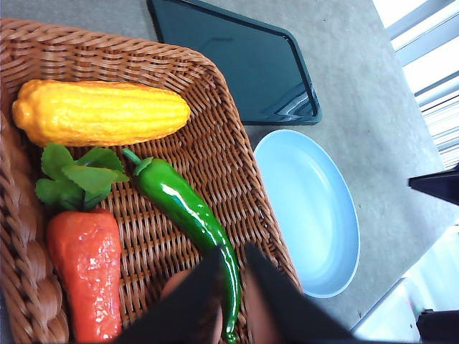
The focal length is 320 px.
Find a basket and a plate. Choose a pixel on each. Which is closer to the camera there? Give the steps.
Basket: at (209, 150), depth ≈ 30.6 cm
Plate: at (305, 184), depth ≈ 44.0 cm
Comparison: 30.6 < 44.0
Closer: basket
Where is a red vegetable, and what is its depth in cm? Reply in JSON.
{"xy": [83, 239], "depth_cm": 19.4}
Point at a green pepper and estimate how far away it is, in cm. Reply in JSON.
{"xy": [158, 180], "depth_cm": 24.7}
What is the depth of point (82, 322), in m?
0.189
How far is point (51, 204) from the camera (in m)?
0.200
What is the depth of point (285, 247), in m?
0.284
